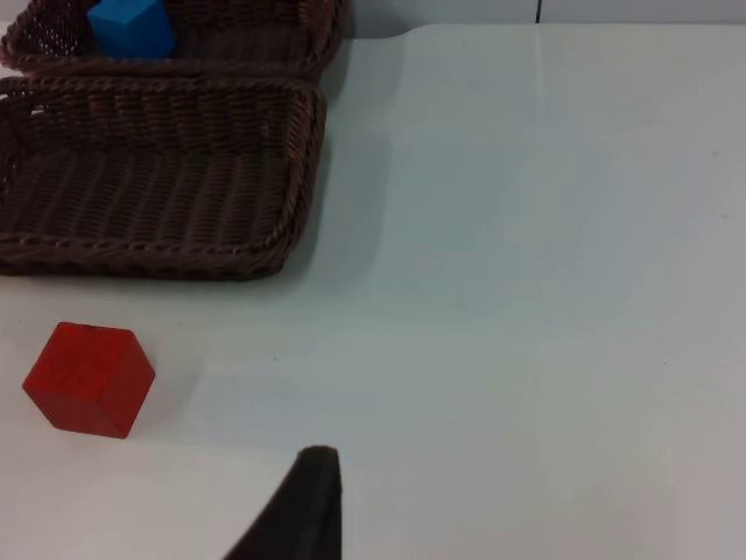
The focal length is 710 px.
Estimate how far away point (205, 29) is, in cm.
70.8
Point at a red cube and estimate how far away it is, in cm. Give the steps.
Position in the image: (88, 379)
Edge pixels: (65, 430), (113, 328)
Apparent size = √((113 - 65)² + (430 - 328)²) = 113 px
Actual size ≈ 7.0 cm
Distance = focal length × actual size / apparent size = 710 × 7.0 / 113 = 44.0 cm
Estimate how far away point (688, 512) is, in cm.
39.0
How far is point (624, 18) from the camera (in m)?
0.70
